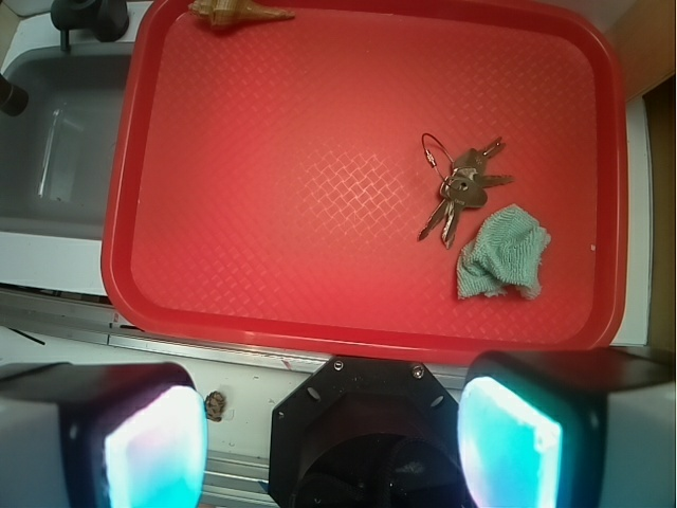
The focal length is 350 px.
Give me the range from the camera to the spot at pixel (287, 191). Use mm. 295 mm
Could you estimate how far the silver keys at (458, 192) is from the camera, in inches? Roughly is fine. 11 in
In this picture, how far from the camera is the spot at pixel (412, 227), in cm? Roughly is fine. 29 cm
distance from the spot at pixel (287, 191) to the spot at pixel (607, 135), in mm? 278 mm
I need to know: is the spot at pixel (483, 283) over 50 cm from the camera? no
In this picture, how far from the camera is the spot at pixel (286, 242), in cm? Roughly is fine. 29 cm
